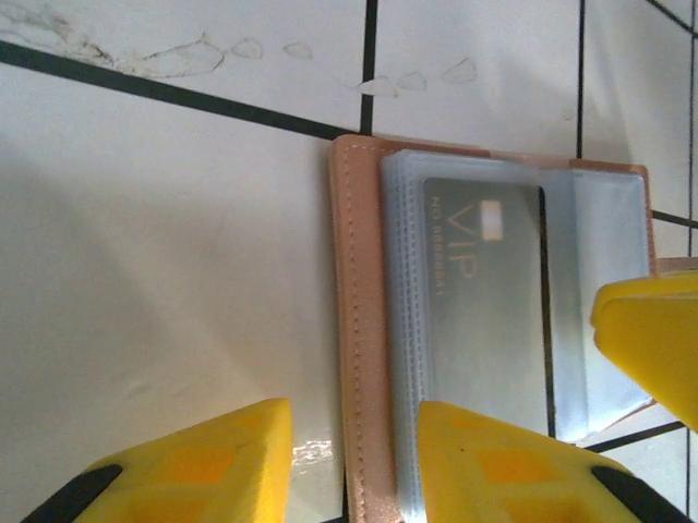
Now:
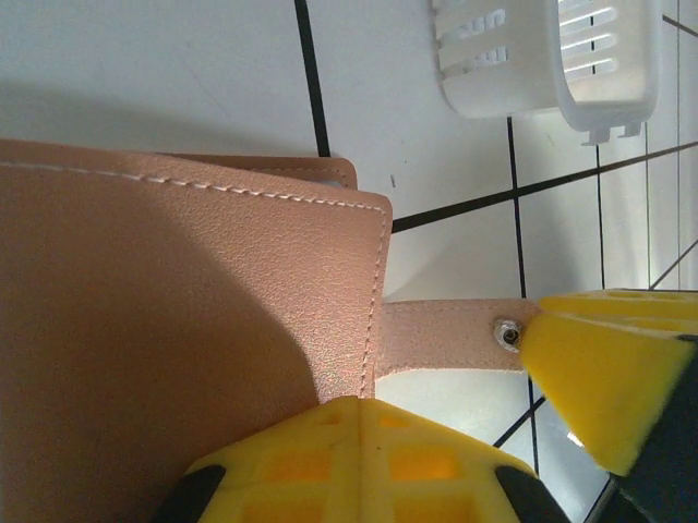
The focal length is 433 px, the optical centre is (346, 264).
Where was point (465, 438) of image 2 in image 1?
on the gripper
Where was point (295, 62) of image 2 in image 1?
[687, 134]
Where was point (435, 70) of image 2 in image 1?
out of view
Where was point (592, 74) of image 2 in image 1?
out of view
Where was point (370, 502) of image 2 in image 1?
on the gripper
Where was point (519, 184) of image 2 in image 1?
out of view
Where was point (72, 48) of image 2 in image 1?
[640, 112]
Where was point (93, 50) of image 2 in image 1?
[643, 114]
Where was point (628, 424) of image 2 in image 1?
out of view
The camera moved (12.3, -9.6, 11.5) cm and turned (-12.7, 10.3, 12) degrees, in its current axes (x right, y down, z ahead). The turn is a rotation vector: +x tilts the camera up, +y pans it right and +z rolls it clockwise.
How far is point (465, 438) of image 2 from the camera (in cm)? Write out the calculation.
In image 1: it moves with the camera, so can't triangulate
Depth: about 7.3 cm
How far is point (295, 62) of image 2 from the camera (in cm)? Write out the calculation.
In image 1: (687, 134)
Lens distortion: small
Without the rotation = (687, 134) rotated by (12.7, -10.3, -12) degrees = (562, -20)
Parallax in x = 562 - 295 = 267 px
Pixels from centre = 562 - 346 = 216 px
Depth = (focal length * move right - pixels from centre * move ahead) / parallax = (433 * 12.3 - 216 * 11.5) / 267 = (5325.9 - 2484) / 267 = 2841.9 / 267 = 10.6 cm
